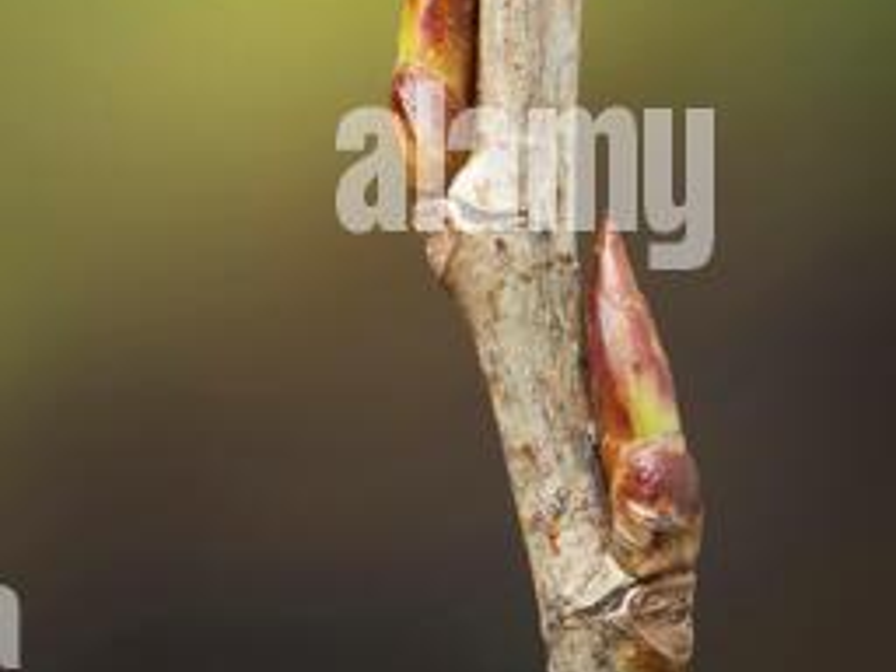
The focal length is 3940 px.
How long do you think the pointed bud scale @ (638, 425) is?
[1] 2.6 cm
[2] 1.3 cm
Answer: [2] 1.3 cm
I'd like the distance from the camera to the pointed bud scale @ (638, 425).
[1] 7.4 cm
[2] 14.4 cm
Answer: [2] 14.4 cm
